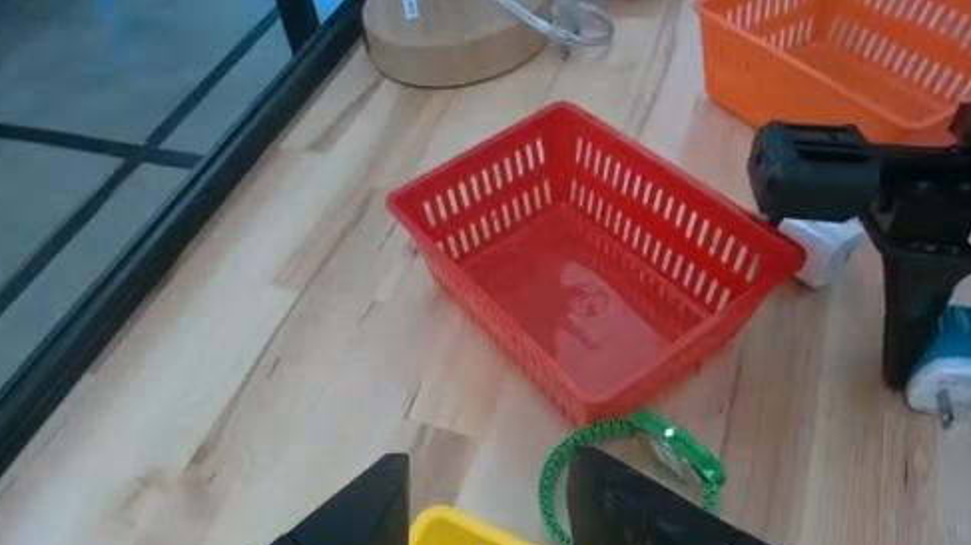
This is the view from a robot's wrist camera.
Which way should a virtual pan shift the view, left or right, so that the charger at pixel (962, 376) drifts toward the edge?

Left

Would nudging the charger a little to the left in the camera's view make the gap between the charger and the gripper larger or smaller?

Smaller

